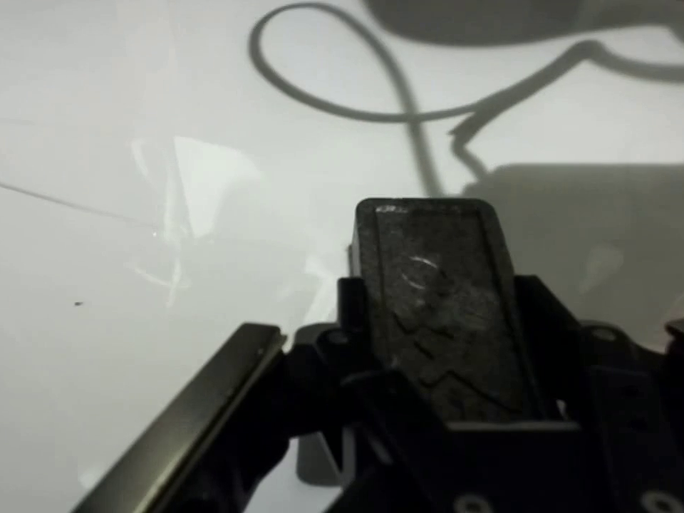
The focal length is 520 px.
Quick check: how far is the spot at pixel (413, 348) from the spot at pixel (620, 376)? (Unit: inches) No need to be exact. ~2 in.
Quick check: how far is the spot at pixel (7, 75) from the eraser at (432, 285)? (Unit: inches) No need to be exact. ~14 in.
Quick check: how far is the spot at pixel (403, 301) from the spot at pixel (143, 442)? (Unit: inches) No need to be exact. ~3 in.
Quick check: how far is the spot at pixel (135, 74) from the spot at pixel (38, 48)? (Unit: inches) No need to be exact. ~3 in.
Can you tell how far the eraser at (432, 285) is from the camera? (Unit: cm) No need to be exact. ~16 cm.
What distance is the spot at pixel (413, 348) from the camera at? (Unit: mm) ~144 mm.
